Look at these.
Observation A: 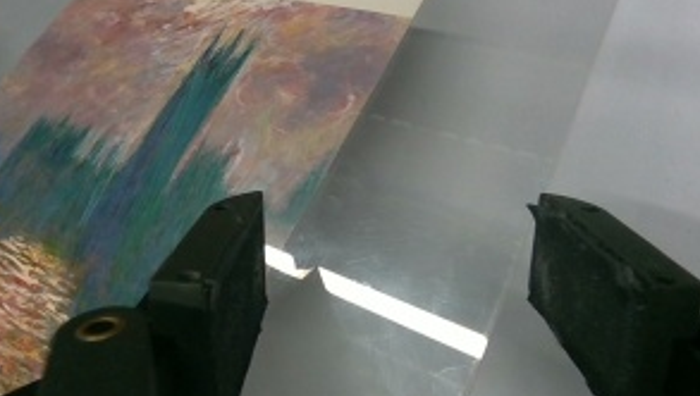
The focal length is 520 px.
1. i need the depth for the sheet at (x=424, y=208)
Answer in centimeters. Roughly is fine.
15 centimeters
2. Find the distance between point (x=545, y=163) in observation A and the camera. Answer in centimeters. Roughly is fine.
14 centimeters
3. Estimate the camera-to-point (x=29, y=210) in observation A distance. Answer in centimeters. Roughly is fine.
14 centimeters
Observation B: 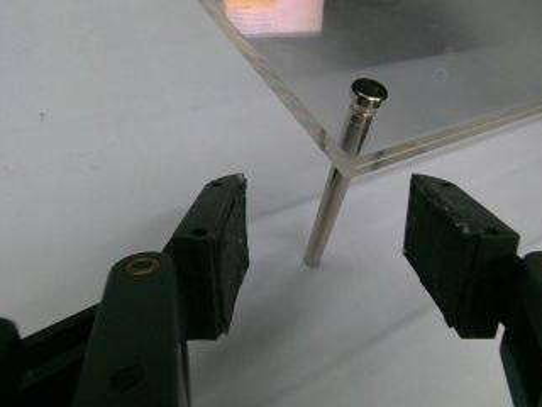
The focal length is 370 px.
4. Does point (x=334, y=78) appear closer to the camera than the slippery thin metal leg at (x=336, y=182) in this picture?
nope
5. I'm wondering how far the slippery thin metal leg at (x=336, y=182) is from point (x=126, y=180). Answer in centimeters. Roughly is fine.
8 centimeters
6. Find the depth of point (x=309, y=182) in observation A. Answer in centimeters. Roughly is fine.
10 centimeters
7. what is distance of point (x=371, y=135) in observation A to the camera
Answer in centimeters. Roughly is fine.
17 centimeters
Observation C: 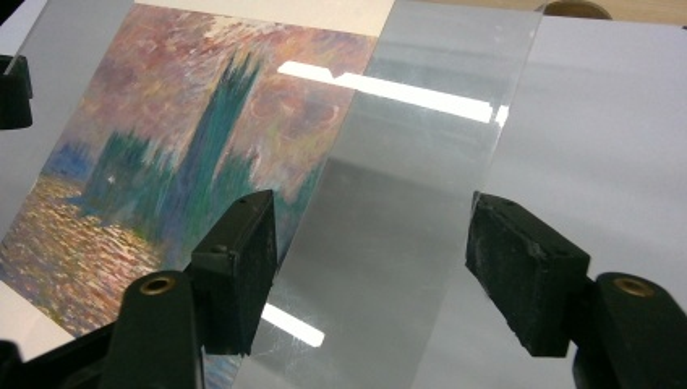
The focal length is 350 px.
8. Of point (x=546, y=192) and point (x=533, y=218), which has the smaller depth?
point (x=533, y=218)
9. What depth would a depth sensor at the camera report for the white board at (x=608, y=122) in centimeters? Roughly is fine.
18 centimeters
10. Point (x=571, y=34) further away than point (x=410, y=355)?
yep
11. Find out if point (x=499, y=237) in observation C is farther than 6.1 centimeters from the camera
yep
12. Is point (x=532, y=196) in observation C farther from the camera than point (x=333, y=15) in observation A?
yep
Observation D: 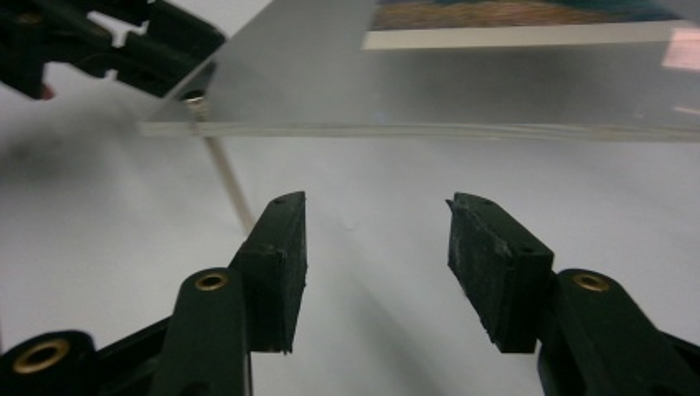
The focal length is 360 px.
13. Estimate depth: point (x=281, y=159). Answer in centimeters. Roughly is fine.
20 centimeters
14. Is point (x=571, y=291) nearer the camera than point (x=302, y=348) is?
yep
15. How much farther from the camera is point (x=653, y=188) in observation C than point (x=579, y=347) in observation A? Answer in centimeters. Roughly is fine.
8 centimeters
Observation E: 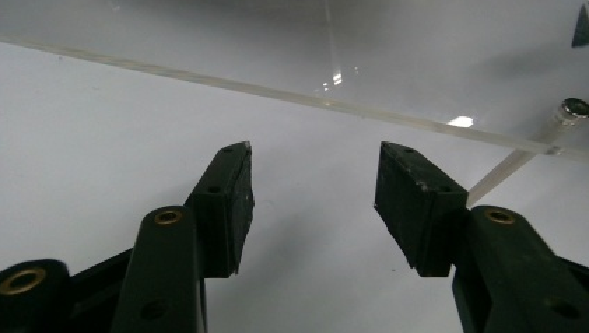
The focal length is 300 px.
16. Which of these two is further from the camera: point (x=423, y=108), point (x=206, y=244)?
point (x=423, y=108)
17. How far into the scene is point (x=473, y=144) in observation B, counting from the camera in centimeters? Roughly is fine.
18 centimeters
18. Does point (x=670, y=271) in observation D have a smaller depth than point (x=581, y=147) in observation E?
yep
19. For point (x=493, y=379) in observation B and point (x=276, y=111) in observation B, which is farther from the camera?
point (x=276, y=111) in observation B
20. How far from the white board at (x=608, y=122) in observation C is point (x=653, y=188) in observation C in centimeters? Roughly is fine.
4 centimeters
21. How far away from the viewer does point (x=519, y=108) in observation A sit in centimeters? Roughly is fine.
15 centimeters
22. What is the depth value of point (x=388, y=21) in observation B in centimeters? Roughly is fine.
22 centimeters
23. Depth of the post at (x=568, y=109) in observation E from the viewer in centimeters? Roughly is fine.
9 centimeters
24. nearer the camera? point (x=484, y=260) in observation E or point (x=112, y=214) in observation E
point (x=484, y=260) in observation E
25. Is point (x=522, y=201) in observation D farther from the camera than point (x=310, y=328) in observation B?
yep
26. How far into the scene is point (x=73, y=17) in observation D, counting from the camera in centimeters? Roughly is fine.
14 centimeters
